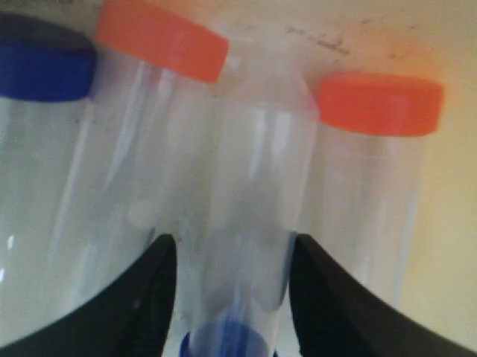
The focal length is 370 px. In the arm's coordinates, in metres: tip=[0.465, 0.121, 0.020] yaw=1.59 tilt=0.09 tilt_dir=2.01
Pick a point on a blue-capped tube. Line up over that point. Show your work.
Blue-capped tube: at (250, 224)
Spot straight below the gripper: (235, 261)
Error right in the picture ~ 0.004 m
Error up in the picture ~ 0.014 m
Picture right, in the arm's axes = (cos(yaw), sin(yaw)) = (cos(1.59), sin(1.59)) = (-0.019, 1.000)
Picture up, in the arm's axes = (-sin(yaw), cos(yaw)) = (-1.000, -0.019)
Move = error right * picture right + error up * picture up = 0.004 * (-0.019, 1.000) + 0.014 * (-1.000, -0.019) = (-0.014, 0.004) m
Goal = tip + move = (0.465, 0.121) + (-0.014, 0.004) = (0.451, 0.125) m
Distance to move = sqrt((-0.014)**2 + 0.004**2) = 0.015 m
Lined up already (within 0.02 m)? 0.015 < 0.02, so yes
